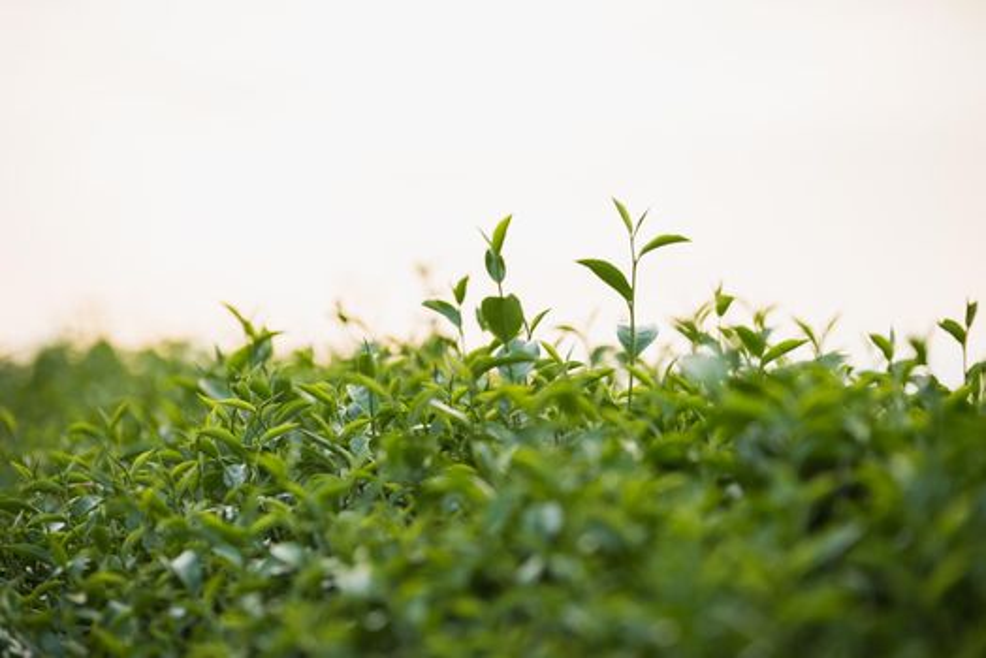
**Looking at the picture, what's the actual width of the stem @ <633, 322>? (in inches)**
0.1 inches.

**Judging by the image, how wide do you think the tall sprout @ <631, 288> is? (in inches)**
3.3 inches.

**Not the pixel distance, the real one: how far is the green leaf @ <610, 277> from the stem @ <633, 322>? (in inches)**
1.5 inches.

